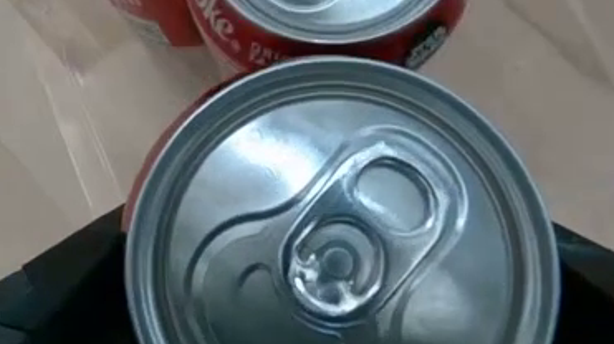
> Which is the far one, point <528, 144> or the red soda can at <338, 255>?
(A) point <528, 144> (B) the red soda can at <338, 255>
(A) point <528, 144>
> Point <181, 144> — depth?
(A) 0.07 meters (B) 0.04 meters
(A) 0.07 meters
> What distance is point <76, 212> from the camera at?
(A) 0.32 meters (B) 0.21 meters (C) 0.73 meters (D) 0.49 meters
(B) 0.21 meters
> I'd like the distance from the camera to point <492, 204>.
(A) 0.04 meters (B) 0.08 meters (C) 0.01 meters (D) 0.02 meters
(B) 0.08 meters
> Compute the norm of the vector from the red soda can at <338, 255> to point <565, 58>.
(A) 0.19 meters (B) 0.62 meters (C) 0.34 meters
(A) 0.19 meters
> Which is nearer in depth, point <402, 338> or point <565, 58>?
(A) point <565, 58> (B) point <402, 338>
(B) point <402, 338>
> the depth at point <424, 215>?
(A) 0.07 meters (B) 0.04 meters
(A) 0.07 meters
